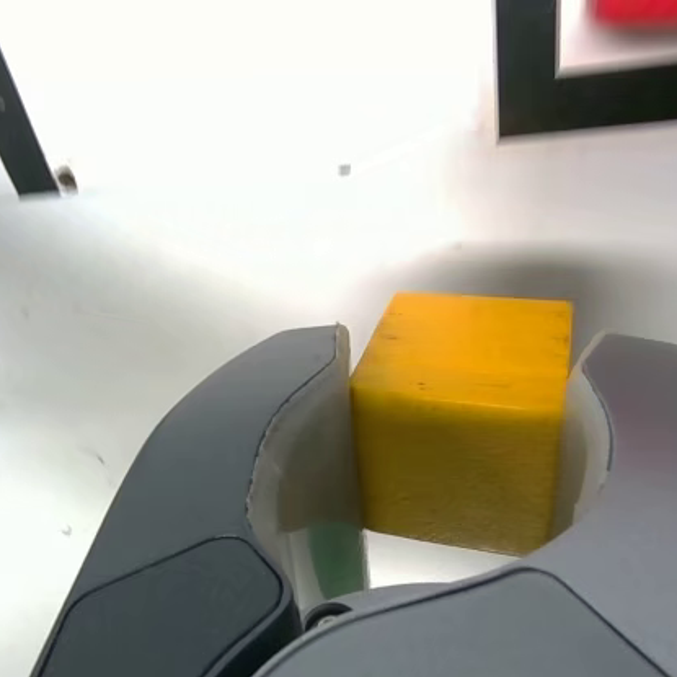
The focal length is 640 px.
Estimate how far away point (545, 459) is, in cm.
11.1
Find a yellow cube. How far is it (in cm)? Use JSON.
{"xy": [460, 376], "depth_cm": 11.9}
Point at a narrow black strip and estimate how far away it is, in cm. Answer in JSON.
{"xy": [22, 137], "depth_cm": 24.0}
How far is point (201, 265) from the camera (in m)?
0.255
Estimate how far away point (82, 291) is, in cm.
27.5
